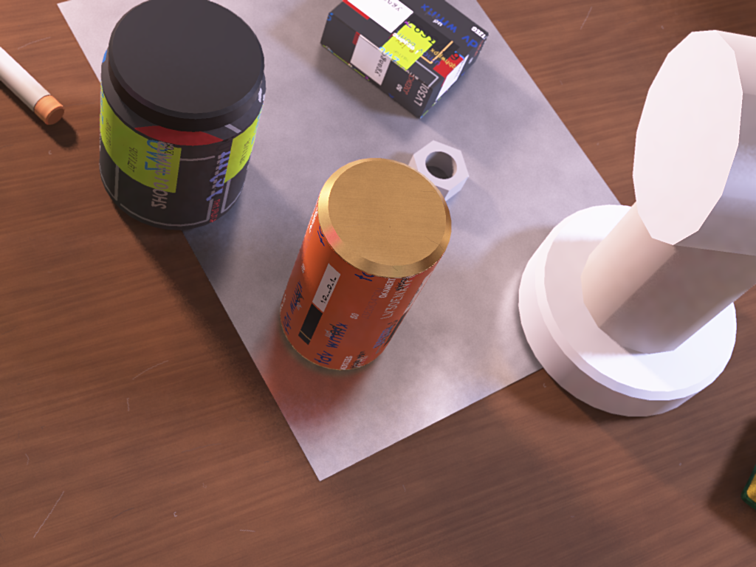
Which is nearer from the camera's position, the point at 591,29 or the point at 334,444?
the point at 334,444

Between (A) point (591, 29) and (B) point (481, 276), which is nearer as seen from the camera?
(B) point (481, 276)

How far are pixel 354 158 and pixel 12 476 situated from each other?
0.277m

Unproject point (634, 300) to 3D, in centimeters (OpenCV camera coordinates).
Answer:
(13.9, 0.9, 56.7)

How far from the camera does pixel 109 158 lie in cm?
56.6

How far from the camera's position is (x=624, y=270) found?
1.853 feet

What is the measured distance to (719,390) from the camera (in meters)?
0.646

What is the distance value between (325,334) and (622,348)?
174 millimetres

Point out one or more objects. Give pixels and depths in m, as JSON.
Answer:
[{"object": "box", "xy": [404, 46], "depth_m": 0.668}, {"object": "nut", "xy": [444, 162], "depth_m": 0.664}]

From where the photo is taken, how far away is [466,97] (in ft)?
2.305

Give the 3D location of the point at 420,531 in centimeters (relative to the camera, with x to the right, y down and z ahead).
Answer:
(2.3, 13.2, 55.9)

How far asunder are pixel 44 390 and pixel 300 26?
29.8cm

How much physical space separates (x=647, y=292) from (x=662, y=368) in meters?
0.065

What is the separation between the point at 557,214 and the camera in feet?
2.220

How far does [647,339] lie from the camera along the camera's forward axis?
588mm

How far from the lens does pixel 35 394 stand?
1.782 ft

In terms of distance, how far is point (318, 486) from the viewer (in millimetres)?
557

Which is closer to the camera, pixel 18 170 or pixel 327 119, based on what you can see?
pixel 18 170
